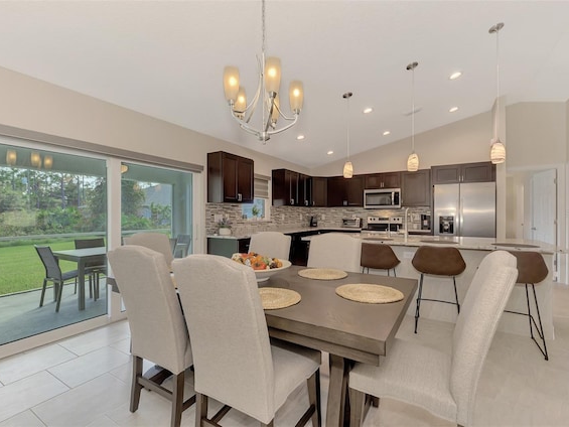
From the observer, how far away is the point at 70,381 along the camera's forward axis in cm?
206

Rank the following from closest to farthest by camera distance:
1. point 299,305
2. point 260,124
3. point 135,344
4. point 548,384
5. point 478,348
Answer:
1. point 478,348
2. point 299,305
3. point 135,344
4. point 548,384
5. point 260,124

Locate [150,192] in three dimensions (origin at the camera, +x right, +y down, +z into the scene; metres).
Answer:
(-1.78, -0.27, 3.65)

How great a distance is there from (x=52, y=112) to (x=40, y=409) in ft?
8.05

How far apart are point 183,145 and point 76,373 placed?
2814 millimetres

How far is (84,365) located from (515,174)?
337 inches

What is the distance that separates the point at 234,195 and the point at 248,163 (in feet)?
2.23

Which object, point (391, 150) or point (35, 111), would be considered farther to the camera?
point (391, 150)

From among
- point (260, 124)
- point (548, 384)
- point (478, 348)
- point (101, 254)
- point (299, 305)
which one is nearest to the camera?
point (478, 348)

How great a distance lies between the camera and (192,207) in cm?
412

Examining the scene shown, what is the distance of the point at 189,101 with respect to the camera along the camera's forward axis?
130 inches

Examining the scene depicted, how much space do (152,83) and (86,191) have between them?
1.38 m

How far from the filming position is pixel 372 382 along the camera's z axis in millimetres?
1316

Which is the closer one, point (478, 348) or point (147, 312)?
point (478, 348)

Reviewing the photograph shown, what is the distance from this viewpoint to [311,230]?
6276 millimetres

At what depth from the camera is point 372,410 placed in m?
1.80

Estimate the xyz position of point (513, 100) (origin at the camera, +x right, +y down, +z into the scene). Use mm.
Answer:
(4068, -2019, 5034)

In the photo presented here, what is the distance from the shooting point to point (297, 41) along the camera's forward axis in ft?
8.46

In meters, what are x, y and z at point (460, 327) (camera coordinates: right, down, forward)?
(0.88, 0.57, 1.40)

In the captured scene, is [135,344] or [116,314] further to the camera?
[116,314]

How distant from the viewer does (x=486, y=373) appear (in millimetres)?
2195

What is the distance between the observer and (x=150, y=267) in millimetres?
1430

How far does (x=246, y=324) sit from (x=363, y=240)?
2591 millimetres
